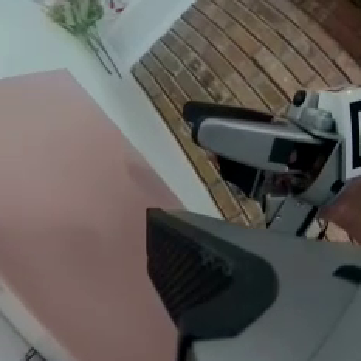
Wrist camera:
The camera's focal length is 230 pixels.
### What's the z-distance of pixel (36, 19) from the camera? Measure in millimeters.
Approximately 385 millimeters

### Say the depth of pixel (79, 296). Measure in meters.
Approximately 0.170 meters

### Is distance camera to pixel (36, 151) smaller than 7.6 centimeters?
No

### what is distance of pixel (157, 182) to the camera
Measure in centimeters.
Approximately 34.5 centimeters

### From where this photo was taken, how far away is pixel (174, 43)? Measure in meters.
Approximately 0.807 meters

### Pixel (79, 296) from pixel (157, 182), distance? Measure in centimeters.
Approximately 20.0 centimeters

